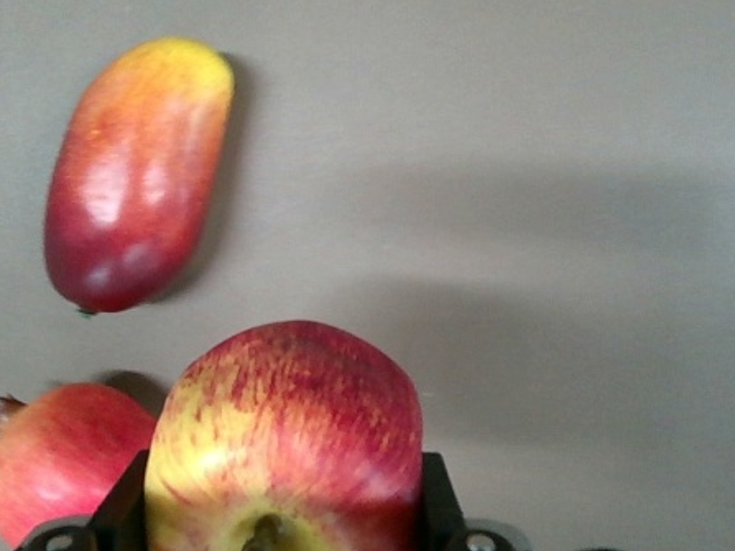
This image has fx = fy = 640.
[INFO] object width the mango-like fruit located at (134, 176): 0.062 metres
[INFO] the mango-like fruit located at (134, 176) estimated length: 0.116 metres
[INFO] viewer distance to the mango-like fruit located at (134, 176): 0.248 metres
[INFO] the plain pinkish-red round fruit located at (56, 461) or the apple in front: The apple
